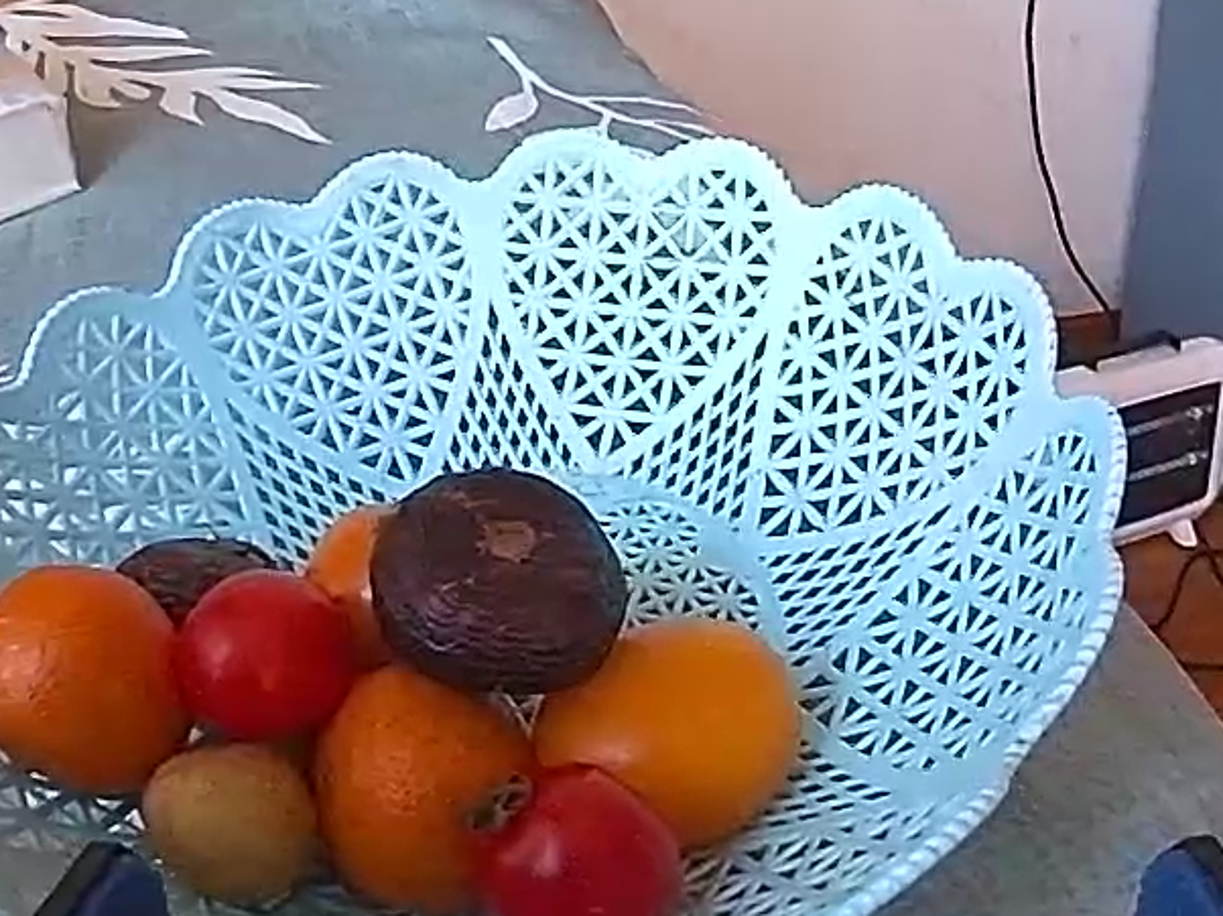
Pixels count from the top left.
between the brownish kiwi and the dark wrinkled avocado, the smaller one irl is the brownish kiwi.
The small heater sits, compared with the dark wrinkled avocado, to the right in the photo.
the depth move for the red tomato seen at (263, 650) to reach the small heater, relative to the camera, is farther
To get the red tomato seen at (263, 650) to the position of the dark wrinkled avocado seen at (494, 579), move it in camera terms 4 cm right, 1 cm up and 0 cm back.
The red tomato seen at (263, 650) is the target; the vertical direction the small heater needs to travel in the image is down.
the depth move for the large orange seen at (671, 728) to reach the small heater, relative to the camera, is farther
